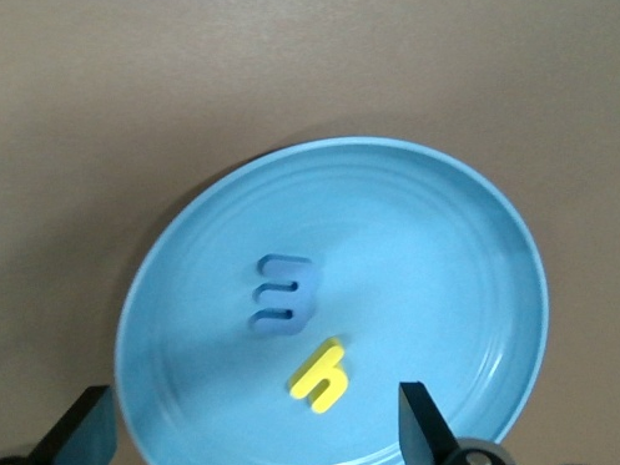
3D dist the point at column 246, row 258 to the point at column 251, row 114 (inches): 2.5
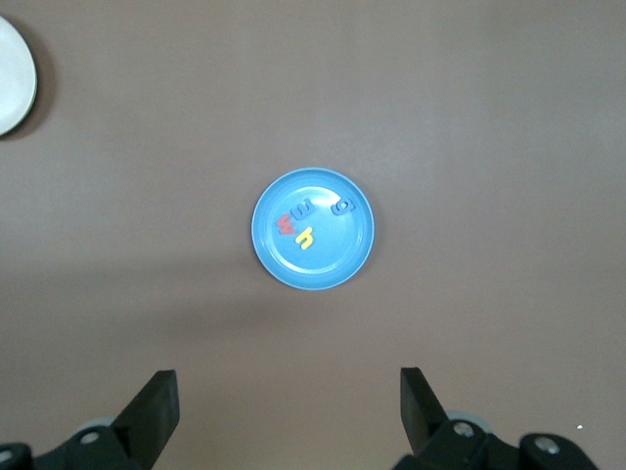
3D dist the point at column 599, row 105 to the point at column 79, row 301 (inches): 36.6
